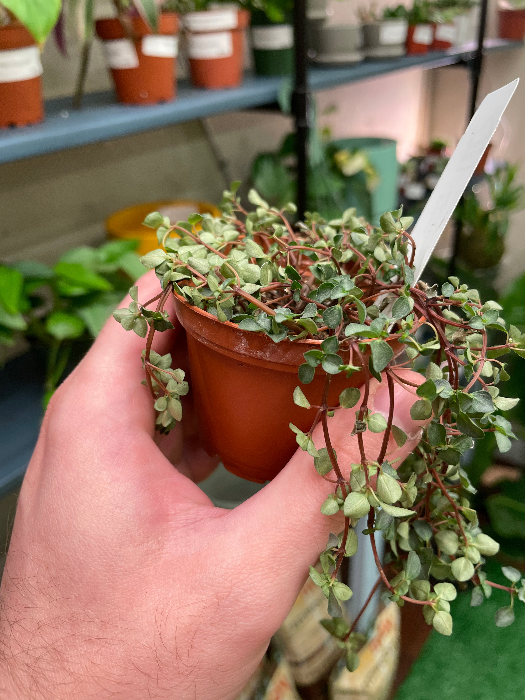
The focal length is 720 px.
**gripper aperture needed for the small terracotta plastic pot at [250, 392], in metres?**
Maybe 0.079 metres.

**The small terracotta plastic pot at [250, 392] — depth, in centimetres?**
That's 26.5 centimetres.

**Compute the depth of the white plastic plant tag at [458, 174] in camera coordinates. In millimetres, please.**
I'd say 247 millimetres.

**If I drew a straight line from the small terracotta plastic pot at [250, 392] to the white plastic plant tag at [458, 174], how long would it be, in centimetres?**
Straight line: 10.6 centimetres.

